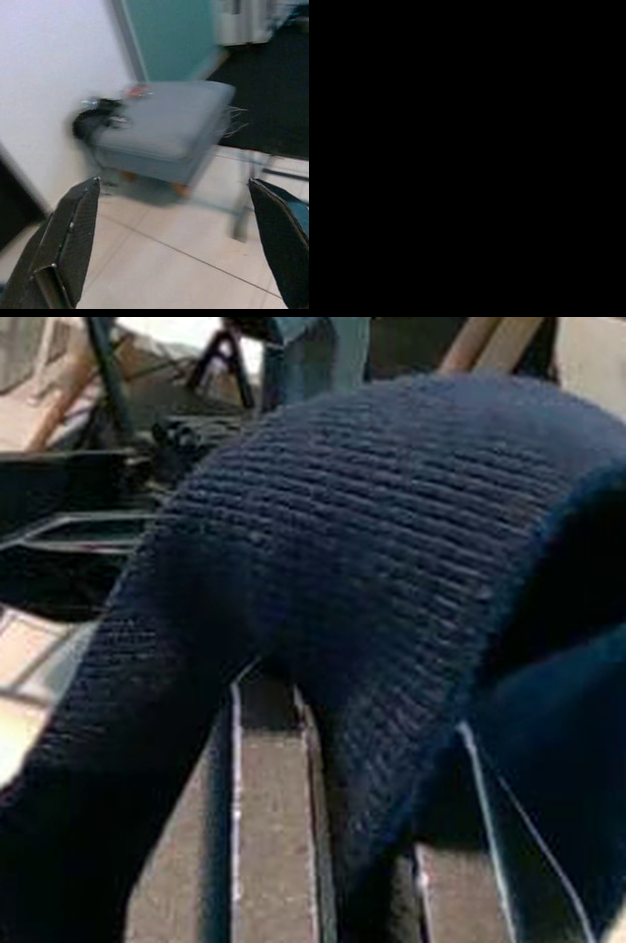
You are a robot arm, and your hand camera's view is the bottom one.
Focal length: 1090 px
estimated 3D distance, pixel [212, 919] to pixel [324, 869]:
0.3 inches
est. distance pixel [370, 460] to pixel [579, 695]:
1.2 inches
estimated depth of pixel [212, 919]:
2.7 inches
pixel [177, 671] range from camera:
4.2 inches
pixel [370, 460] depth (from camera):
3.8 inches
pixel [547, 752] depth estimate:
4.4 inches
